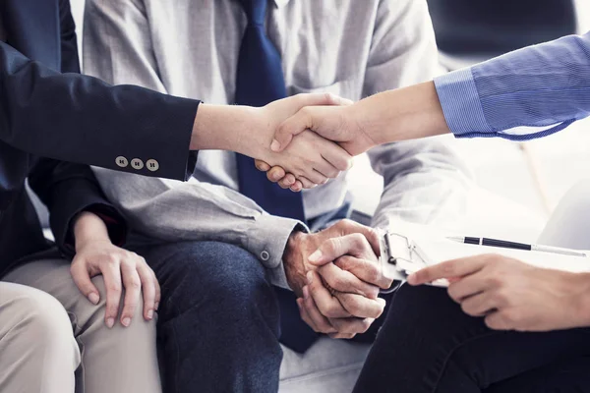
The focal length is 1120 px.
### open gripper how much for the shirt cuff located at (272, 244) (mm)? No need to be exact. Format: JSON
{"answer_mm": 69}

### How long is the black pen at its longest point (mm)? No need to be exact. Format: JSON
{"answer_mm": 141}

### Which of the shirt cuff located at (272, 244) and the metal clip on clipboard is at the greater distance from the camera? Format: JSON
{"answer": "shirt cuff"}

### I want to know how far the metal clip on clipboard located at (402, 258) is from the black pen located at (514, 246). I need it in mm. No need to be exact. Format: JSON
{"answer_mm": 125}

